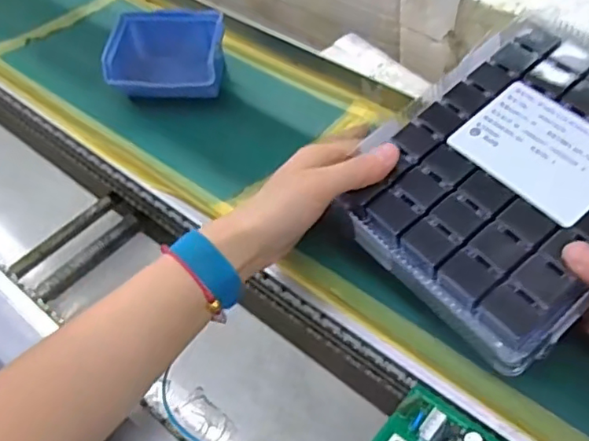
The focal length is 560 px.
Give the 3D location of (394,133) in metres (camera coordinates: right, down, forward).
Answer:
(0.070, -0.060, 0.391)

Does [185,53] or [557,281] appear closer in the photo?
[557,281]

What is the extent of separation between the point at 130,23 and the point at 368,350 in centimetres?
41.4

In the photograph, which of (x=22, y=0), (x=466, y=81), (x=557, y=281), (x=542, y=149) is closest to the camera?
(x=557, y=281)

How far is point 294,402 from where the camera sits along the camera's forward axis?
1.508 feet

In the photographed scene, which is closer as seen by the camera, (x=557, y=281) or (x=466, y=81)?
(x=557, y=281)

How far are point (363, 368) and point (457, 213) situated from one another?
0.137 m

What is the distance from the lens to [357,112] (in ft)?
1.718

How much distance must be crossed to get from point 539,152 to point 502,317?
11.5 centimetres

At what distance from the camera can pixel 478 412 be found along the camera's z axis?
329mm

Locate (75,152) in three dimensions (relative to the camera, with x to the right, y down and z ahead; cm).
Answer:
(-21.1, -6.4, 57.2)

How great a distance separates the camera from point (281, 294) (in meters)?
0.418

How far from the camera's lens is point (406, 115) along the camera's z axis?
398 mm

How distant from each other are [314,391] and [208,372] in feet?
0.322

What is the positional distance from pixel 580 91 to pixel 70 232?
48.1 centimetres

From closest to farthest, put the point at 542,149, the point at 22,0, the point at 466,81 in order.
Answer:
the point at 542,149 → the point at 466,81 → the point at 22,0

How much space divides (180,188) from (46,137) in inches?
8.79

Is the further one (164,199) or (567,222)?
(164,199)

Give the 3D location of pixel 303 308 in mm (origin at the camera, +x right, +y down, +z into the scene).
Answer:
(7, 64, 406)

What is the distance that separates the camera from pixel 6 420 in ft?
0.925

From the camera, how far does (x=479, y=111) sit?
37.8cm

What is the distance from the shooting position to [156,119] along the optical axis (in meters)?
0.572

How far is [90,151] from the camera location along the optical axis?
0.547 meters
